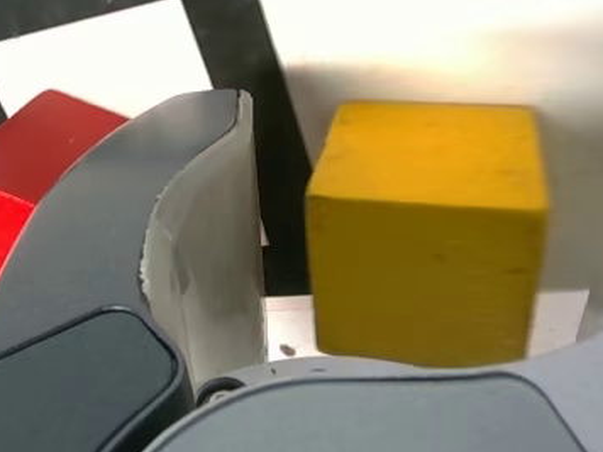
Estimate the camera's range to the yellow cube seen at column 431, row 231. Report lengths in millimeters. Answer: 115 mm
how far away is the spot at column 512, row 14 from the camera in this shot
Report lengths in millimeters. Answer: 129 mm
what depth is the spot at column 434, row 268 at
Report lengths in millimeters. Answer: 118 mm
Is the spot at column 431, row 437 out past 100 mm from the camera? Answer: No
